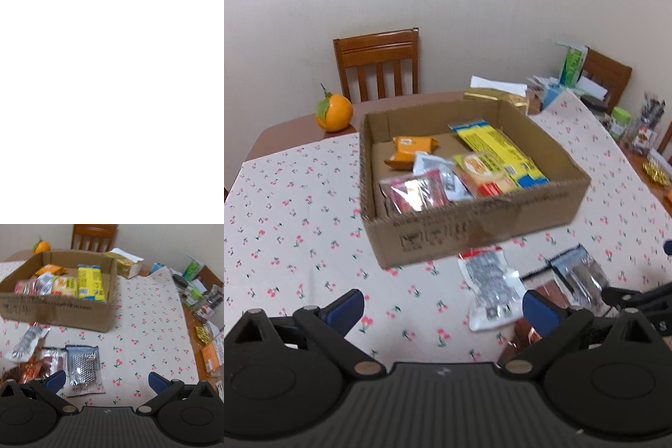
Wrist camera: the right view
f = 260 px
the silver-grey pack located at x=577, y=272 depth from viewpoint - 25.7 centimeters
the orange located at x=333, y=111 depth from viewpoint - 43.8 centimeters
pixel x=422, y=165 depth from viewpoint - 32.0 centimeters
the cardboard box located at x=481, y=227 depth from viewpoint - 26.2 centimeters
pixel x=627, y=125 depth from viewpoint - 47.9 centimeters
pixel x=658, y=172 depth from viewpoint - 42.1 centimeters
